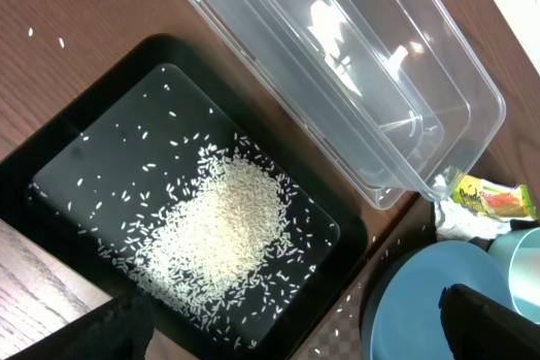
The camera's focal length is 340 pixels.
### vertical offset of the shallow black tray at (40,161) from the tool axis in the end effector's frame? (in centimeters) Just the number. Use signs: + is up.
-2.6

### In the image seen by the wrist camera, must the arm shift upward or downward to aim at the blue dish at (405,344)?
down

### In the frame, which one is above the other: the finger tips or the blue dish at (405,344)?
The finger tips

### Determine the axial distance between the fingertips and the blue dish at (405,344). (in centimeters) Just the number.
19.9

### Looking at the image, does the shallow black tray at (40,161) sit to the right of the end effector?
No

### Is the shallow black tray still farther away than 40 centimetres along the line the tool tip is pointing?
No

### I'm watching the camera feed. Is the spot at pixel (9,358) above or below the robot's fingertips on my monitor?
Below

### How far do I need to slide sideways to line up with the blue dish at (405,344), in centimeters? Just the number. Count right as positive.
+13.1

